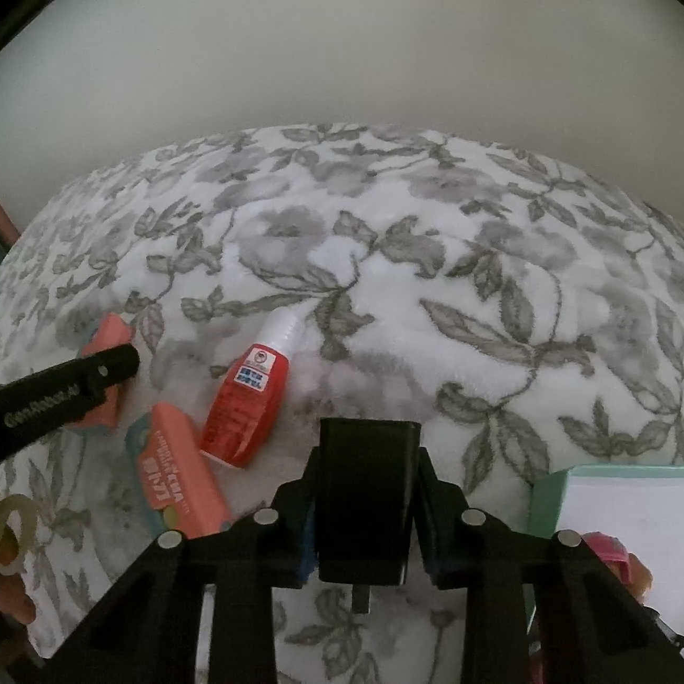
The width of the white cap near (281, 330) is 2 cm.
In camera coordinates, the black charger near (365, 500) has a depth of 9 cm.
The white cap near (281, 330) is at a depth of 14 cm.
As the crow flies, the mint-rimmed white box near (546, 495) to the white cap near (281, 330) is 13 cm.
